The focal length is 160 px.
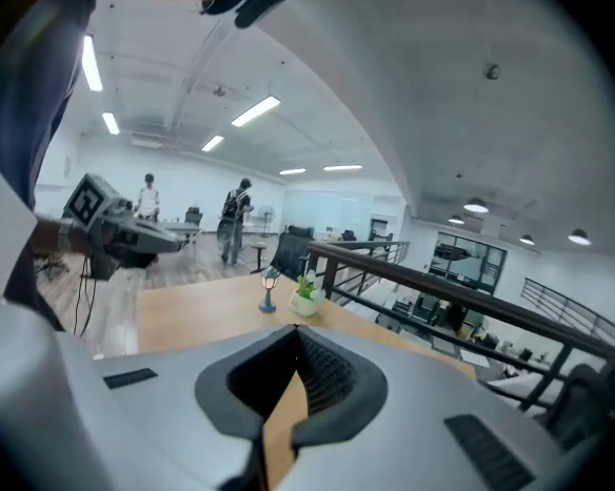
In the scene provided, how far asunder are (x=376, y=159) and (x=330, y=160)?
1.55 metres

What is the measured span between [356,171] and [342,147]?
1.07m

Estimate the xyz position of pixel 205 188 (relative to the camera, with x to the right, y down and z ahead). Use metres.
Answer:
(-3.275, -1.862, 4.440)

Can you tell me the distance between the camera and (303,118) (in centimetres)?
308.6

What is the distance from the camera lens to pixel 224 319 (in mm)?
503

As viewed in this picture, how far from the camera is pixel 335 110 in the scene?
273.0cm

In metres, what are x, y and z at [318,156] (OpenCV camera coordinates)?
(0.393, -3.018, 4.956)

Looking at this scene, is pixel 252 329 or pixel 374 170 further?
pixel 374 170

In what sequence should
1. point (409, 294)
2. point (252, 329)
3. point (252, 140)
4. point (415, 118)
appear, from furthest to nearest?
point (409, 294) → point (252, 140) → point (415, 118) → point (252, 329)

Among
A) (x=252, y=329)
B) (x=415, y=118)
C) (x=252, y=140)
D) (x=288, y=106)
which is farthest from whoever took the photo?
(x=252, y=140)

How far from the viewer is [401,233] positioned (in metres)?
4.67

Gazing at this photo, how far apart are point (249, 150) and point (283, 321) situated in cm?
597.1

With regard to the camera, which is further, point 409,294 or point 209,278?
point 409,294

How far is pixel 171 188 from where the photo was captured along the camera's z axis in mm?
3636

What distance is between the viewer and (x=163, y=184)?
3.44 metres

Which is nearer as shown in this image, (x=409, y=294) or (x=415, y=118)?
(x=415, y=118)

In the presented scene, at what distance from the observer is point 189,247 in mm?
3234

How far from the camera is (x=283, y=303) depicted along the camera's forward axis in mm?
712

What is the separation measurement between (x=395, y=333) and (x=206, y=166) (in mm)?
5926

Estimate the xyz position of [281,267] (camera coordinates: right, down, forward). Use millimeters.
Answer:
(-343, 296, 2087)

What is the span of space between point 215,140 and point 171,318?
4.22 meters

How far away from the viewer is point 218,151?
4212 mm

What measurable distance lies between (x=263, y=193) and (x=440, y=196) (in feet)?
21.67
